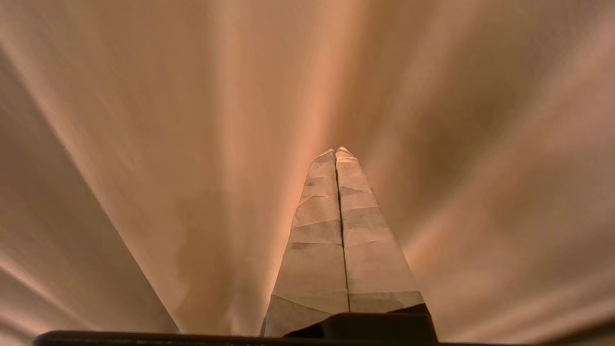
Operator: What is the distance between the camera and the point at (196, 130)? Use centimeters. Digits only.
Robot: 44.8
